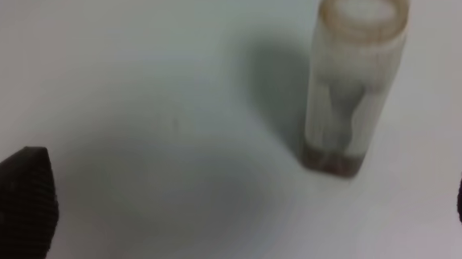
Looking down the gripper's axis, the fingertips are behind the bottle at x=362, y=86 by 10.2 centimetres.
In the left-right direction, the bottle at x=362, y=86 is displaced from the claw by 5.0 centimetres right.
